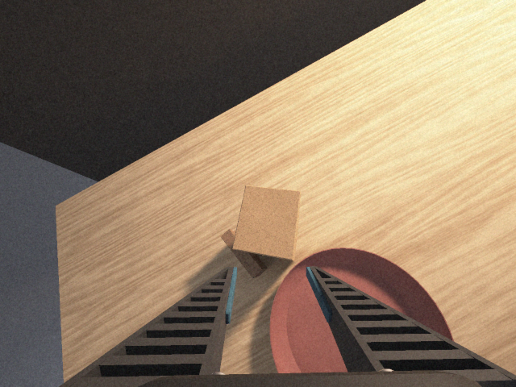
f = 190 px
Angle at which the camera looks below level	68 deg
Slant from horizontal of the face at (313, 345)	0 deg
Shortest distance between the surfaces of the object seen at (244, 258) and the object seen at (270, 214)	9 millimetres
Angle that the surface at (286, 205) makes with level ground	0 deg
